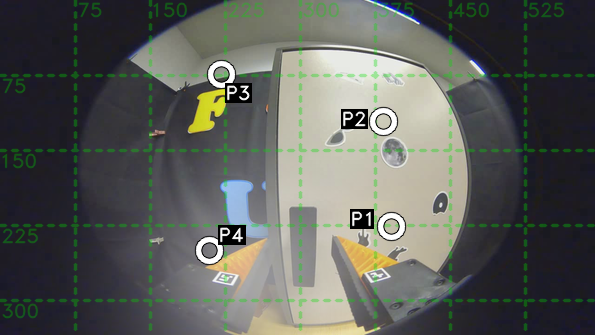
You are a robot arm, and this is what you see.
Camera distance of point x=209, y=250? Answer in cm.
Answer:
58.4
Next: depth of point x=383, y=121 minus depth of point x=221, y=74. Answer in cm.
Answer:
-54.1
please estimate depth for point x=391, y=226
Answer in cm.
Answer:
16.5
